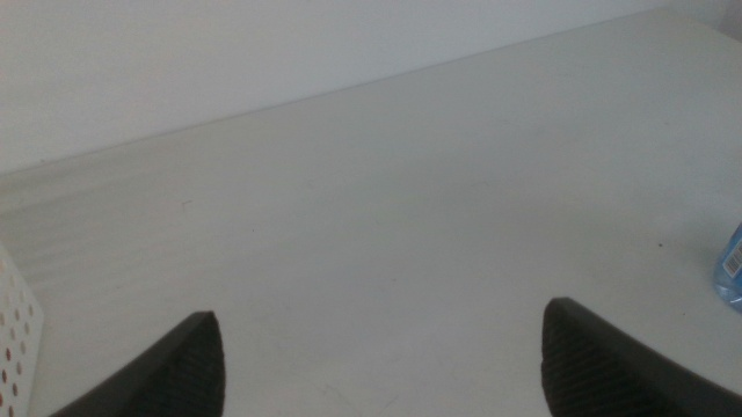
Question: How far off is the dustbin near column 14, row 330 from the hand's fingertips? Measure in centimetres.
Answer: 33

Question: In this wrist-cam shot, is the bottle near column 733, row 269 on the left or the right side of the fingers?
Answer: right

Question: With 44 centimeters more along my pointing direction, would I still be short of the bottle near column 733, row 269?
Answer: no

